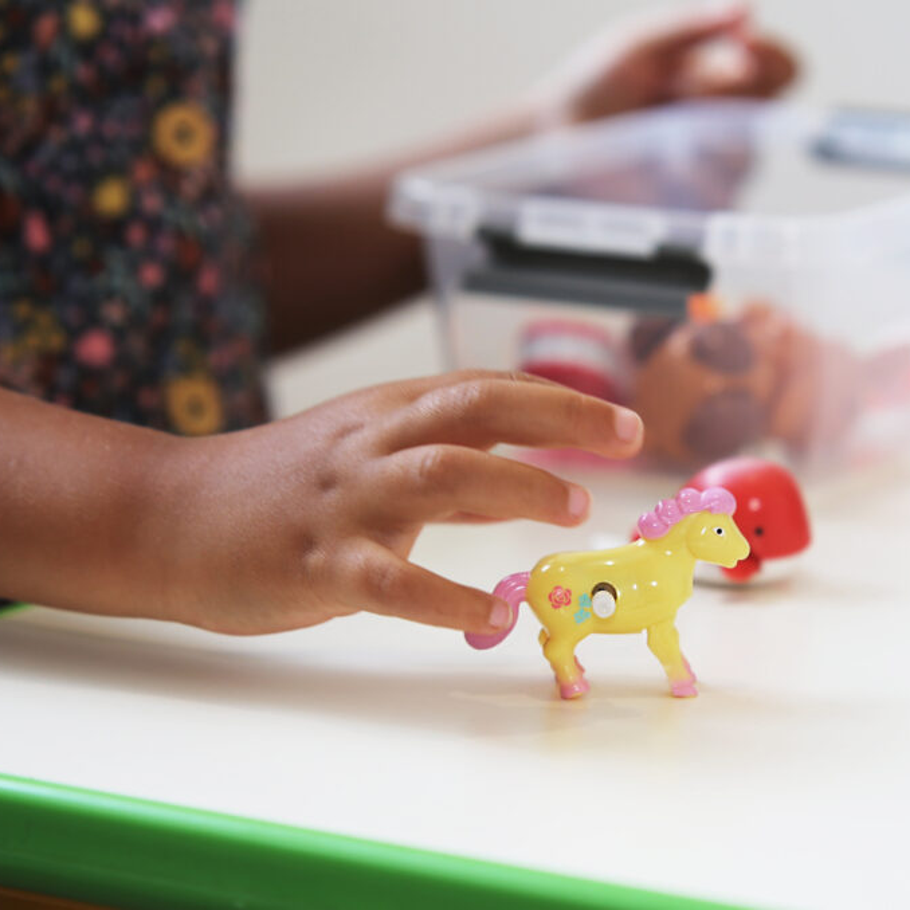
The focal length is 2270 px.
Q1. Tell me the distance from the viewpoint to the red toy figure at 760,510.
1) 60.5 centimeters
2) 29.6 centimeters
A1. 1) 60.5 centimeters

